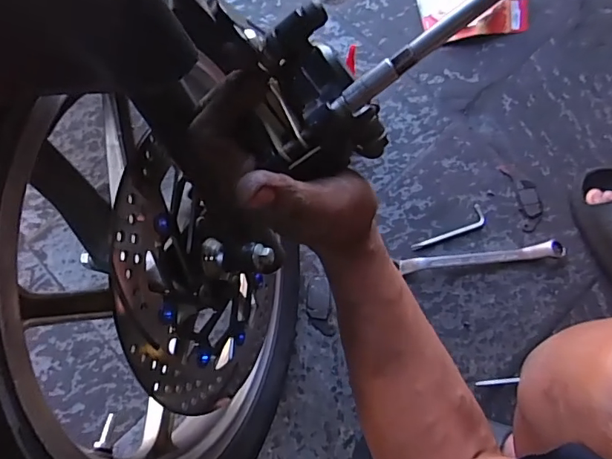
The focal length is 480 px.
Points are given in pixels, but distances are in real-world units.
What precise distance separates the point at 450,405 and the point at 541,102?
58.8cm

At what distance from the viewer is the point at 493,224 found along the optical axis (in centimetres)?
68.4

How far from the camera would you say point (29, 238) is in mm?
676

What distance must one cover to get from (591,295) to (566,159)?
20.6 centimetres

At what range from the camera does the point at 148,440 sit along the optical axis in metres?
0.387

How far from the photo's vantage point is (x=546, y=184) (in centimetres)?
70.3

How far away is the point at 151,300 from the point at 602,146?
702 millimetres

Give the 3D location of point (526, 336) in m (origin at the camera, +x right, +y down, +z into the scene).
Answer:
(0.296, 0.143, 0.641)

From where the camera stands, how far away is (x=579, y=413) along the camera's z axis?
0.241m

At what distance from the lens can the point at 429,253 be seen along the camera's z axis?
674 mm

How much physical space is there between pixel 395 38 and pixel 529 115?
243mm

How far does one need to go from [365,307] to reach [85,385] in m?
0.477

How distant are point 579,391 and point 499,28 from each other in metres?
0.690

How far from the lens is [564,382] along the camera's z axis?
25.2 centimetres

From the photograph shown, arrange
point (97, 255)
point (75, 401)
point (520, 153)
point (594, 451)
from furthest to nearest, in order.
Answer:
point (520, 153), point (75, 401), point (97, 255), point (594, 451)

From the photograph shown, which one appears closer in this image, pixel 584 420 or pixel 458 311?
pixel 584 420

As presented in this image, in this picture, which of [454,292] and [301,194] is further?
[454,292]

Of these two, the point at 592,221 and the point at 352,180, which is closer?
the point at 352,180

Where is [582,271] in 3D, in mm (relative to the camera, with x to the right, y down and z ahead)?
(389, 59, 668)

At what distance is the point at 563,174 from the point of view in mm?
710

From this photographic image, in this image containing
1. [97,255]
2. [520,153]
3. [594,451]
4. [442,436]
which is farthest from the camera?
[520,153]

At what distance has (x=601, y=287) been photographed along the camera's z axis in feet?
2.173

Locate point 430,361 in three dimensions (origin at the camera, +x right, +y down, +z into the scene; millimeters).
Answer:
(87, 93, 334)
